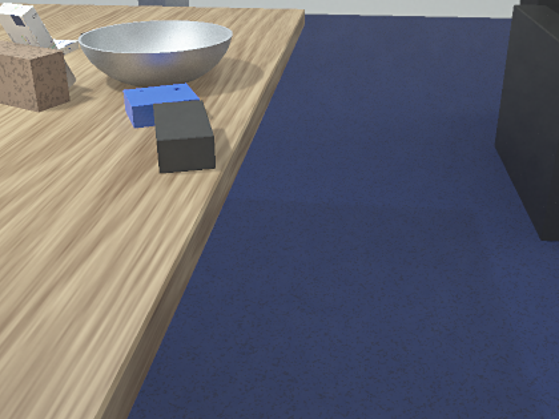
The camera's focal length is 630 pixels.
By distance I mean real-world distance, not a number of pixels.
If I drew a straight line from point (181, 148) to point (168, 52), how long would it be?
7.6 inches

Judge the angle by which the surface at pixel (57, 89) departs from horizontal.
90°

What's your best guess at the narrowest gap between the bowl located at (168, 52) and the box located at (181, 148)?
3.9 inches

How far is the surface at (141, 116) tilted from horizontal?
90°

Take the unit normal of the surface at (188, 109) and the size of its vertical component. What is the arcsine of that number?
90°

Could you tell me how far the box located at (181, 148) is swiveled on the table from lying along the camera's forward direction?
12°

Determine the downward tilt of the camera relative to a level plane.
28°

